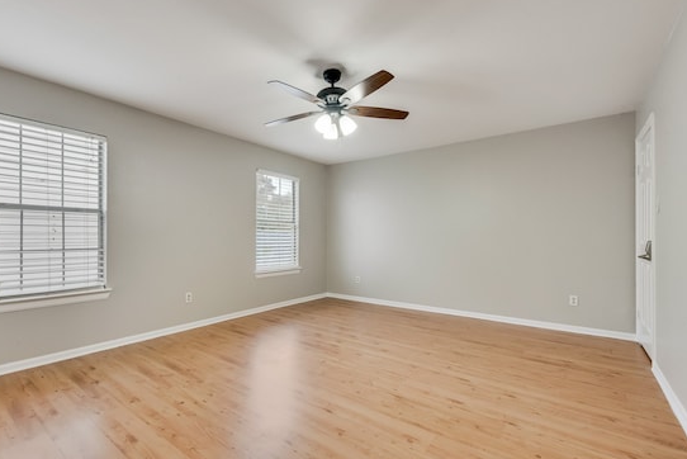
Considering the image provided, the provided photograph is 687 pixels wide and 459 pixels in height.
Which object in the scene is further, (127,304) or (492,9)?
(127,304)

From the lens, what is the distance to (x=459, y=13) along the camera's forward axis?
2.09 m

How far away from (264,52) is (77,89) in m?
2.02

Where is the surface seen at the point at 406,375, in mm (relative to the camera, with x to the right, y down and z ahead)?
(516, 1221, 2770)

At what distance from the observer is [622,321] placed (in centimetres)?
386

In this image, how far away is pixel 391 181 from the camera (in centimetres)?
556

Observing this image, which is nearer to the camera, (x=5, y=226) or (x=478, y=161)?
(x=5, y=226)

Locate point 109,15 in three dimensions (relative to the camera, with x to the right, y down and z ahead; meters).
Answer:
(-1.47, -1.34, 2.03)

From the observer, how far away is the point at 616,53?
261cm

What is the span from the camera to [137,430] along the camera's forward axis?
6.26 feet

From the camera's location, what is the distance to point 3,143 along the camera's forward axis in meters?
2.66

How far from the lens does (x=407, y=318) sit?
4.67 m

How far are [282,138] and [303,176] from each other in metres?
1.24

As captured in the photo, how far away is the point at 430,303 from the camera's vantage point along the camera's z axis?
16.8 ft

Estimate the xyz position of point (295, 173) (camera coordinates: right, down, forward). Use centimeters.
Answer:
(-82, -96, 563)

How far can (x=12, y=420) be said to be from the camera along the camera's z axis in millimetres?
1978

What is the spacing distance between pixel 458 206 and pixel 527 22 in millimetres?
2942

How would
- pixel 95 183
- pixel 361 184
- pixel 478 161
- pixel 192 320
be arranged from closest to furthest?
pixel 95 183 < pixel 192 320 < pixel 478 161 < pixel 361 184

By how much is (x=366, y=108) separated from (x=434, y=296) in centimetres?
330

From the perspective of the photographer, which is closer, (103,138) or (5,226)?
(5,226)

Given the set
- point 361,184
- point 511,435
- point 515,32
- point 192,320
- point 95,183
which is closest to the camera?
point 511,435

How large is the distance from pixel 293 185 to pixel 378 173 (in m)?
1.48

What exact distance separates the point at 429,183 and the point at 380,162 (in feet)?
3.12
